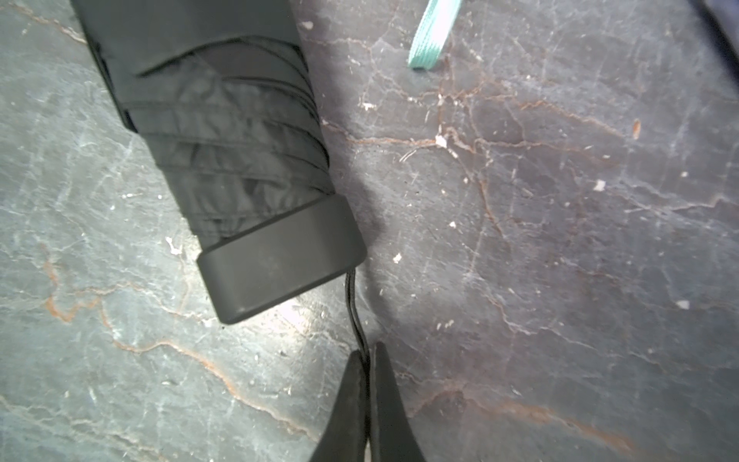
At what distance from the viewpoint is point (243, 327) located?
0.107m

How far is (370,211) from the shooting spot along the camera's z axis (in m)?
0.106

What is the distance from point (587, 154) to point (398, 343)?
0.103 metres

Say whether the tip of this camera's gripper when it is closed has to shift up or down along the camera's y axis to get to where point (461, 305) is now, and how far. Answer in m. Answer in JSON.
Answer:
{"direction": "up", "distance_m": 0.020}

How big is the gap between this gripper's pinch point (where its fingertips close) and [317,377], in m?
0.024

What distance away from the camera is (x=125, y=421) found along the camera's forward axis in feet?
0.357

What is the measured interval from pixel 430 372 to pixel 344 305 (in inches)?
1.68

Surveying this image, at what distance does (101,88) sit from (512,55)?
17.4 centimetres

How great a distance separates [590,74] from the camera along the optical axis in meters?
0.104

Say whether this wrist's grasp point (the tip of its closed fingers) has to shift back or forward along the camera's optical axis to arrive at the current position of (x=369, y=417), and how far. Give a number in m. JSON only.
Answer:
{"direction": "back", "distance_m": 0.017}

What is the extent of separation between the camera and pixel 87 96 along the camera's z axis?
11.2cm

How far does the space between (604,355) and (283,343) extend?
0.128 meters

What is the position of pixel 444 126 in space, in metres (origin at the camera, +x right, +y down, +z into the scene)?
(0.033, -0.037, 0.106)

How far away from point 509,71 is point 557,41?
2.2 cm

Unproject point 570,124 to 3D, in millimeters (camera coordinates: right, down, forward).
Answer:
(83, -37, 104)

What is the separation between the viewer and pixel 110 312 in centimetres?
11.0

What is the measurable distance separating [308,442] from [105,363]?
9.2 centimetres

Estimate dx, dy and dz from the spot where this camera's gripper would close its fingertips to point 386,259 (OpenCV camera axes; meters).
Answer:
(0.009, -0.038, 0.010)

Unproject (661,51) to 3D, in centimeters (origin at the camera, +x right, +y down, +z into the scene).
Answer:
(11.9, -6.4, 10.3)

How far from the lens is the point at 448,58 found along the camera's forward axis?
0.347ft

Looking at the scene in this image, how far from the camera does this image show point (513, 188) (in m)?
0.104

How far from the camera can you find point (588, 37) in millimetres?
104
